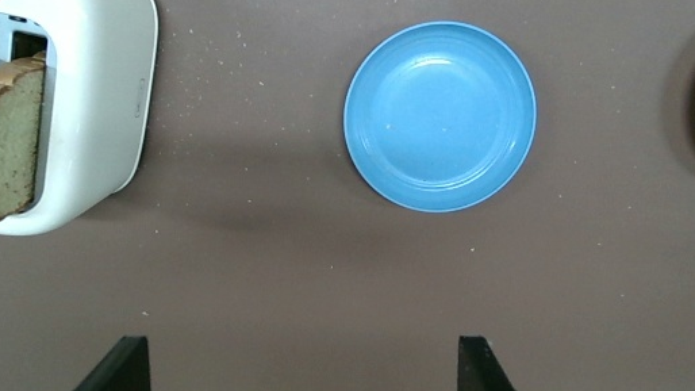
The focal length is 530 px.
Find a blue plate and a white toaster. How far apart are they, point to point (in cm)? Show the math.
Blue plate: pixel (438, 117), depth ≈ 55.4 cm
White toaster: pixel (89, 88), depth ≈ 39.5 cm
Gap across the image ≈ 29.4 cm
Depth gap = 55.4 - 39.5 = 15.9 cm
Distance = √(gap across the image² + depth gap²) = √(29.4² + 15.9²) = 33.4 cm
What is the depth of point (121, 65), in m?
0.440
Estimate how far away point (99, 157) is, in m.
0.438
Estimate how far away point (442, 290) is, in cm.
60.3
